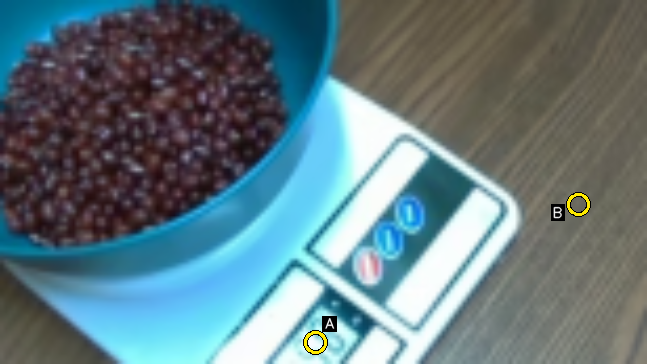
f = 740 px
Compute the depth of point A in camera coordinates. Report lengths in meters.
0.277

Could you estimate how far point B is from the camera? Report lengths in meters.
0.318

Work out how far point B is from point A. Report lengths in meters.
0.131

